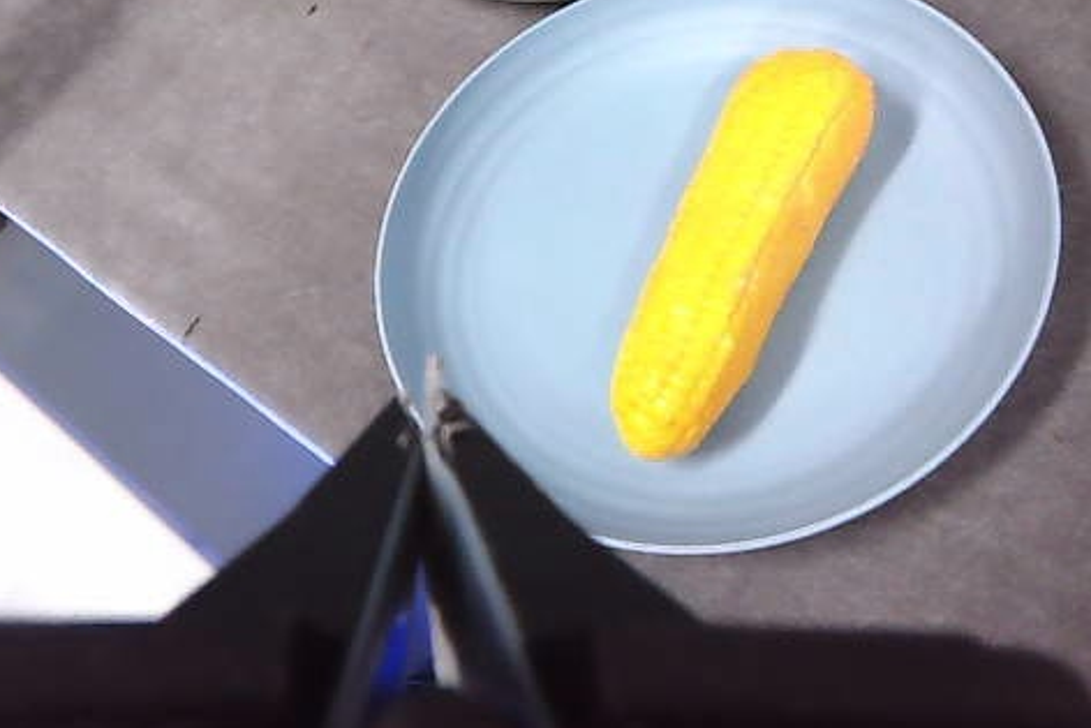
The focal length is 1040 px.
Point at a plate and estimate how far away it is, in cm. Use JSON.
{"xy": [542, 181], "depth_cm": 36.4}
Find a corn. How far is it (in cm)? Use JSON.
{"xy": [789, 139], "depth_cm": 29.5}
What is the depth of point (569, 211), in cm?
35.4
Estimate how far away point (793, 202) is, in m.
0.292
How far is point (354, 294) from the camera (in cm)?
37.7
